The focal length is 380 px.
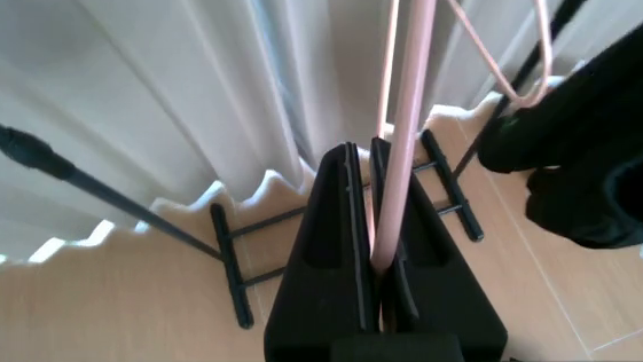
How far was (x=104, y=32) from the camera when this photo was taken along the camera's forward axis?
0.55 metres

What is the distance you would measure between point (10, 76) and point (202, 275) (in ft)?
2.56

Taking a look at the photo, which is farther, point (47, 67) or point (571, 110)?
point (47, 67)

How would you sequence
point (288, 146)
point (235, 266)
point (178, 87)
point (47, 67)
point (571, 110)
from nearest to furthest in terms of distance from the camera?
point (571, 110)
point (47, 67)
point (178, 87)
point (288, 146)
point (235, 266)

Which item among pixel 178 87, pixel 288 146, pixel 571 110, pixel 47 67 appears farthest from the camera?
pixel 288 146

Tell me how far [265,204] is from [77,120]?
2.114ft

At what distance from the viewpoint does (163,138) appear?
0.86 m

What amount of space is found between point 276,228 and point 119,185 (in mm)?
473

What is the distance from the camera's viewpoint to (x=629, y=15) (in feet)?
3.60

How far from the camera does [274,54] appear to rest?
697mm

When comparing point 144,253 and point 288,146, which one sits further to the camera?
point 144,253

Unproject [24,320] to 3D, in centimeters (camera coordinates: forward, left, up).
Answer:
(119.4, 92.1, -43.3)

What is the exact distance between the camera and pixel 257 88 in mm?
786

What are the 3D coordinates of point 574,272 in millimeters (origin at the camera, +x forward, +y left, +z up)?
(1110, -767, -277)

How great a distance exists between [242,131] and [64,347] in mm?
870

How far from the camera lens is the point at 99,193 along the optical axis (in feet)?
1.79

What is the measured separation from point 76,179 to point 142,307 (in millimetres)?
827

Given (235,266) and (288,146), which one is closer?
(288,146)

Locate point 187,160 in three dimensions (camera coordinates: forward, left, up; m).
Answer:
(0.997, 0.353, 0.054)

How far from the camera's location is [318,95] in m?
0.87

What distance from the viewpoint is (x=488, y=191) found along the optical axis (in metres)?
1.22

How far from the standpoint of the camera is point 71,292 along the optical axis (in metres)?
1.21

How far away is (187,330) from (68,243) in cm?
51.7
